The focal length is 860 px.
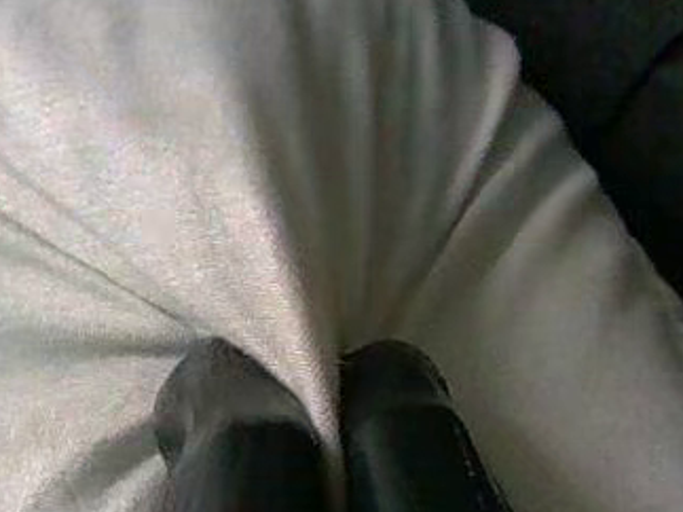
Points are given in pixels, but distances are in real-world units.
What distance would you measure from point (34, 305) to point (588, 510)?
0.077 m

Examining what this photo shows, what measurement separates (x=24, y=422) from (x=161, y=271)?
2.6 cm

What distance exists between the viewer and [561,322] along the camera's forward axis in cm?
13.0

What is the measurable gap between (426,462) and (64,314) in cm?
5.4

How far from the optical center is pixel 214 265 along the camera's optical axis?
93 millimetres

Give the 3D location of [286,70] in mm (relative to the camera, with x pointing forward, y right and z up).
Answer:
(111, -7, 23)

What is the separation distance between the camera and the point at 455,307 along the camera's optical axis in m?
0.124

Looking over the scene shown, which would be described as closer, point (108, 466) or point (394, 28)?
point (108, 466)

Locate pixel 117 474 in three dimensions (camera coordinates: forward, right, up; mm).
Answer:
(98, -26, -25)

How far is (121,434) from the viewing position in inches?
3.86

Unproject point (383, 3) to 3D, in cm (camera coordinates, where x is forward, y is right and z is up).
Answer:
(13.3, 0.6, 3.7)

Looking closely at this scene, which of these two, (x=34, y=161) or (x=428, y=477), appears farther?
(x=34, y=161)

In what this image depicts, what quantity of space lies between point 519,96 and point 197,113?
6.6cm

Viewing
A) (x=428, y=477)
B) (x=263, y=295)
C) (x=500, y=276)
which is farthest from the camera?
(x=500, y=276)

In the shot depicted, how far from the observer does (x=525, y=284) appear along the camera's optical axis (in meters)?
0.131

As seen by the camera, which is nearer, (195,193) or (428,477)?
(428,477)

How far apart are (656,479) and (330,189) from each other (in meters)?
0.060

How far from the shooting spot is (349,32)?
4.90 inches

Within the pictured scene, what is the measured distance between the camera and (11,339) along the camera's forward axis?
10.4cm

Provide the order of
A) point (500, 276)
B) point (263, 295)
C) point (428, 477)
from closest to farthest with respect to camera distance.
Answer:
1. point (428, 477)
2. point (263, 295)
3. point (500, 276)

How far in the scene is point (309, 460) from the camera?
71mm

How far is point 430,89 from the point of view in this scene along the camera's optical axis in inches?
5.22
